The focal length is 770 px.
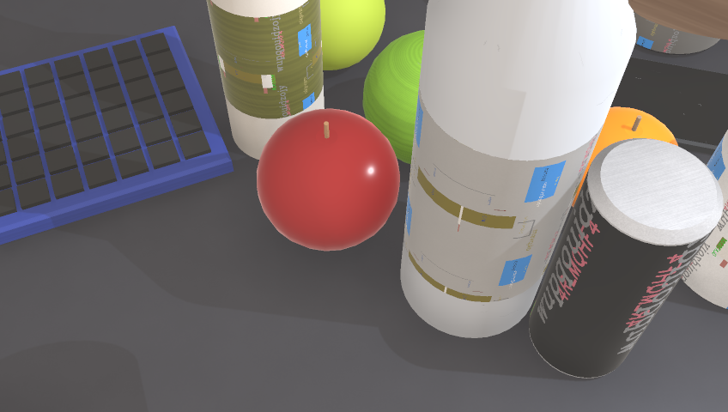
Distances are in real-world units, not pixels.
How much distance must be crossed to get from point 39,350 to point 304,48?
0.693ft

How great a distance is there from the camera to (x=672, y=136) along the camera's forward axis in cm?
42.4

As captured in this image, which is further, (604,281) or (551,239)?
(551,239)

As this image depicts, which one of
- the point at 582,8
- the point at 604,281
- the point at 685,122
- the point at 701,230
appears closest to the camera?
the point at 582,8

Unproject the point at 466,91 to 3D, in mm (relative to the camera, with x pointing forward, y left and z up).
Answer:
(271, -36, 40)

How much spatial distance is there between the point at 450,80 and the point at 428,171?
0.057 meters

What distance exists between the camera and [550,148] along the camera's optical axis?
28.4 cm

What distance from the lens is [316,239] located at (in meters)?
0.403

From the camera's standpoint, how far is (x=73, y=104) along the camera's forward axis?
0.481 metres

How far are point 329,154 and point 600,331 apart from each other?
15.6 centimetres

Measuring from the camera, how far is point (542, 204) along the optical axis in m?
0.315

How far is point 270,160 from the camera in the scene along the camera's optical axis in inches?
15.76

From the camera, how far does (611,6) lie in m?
0.251

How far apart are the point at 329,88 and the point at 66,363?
0.237 m

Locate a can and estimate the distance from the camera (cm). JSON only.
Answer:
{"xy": [622, 253], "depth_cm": 30.3}

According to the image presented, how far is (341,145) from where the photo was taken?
393mm

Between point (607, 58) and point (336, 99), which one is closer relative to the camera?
point (607, 58)

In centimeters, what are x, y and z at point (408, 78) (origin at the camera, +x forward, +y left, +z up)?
(42.4, -2.4, 7.0)
